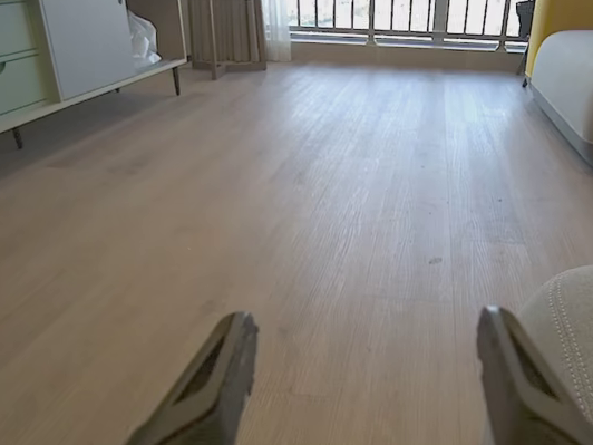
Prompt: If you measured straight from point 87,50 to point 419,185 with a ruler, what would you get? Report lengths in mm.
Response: about 1238 mm

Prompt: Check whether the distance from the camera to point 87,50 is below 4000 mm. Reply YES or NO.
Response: YES

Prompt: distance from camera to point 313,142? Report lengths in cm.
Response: about 200.8 cm

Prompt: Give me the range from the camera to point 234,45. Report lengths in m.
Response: about 3.314 m

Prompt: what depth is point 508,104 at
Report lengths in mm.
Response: about 2512 mm

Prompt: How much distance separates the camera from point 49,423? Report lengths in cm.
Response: about 82.7 cm

